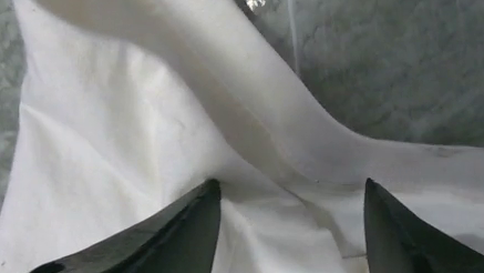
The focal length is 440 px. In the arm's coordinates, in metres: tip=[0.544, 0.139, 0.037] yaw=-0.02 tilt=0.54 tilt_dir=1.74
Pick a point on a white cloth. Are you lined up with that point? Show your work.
White cloth: pixel (155, 92)
Where the gripper would land: (295, 178)
Error right in the picture ~ -0.046 m
Error up in the picture ~ 0.033 m
Picture right, in the arm's axes = (cos(yaw), sin(yaw)) = (cos(-0.02), sin(-0.02)) = (1.000, -0.020)
Picture up, in the arm's axes = (-sin(yaw), cos(yaw)) = (0.020, 1.000)
Move = error right * picture right + error up * picture up = -0.046 * (1.000, -0.020) + 0.033 * (0.020, 1.000) = (-0.045, 0.034) m
New position = tip + move = (0.544, 0.139) + (-0.045, 0.034) = (0.499, 0.173) m
Length of the move = sqrt((-0.045)**2 + 0.034**2) = 0.056 m
Lined up (within 0.02 m)? 0.056 >= 0.02, so no
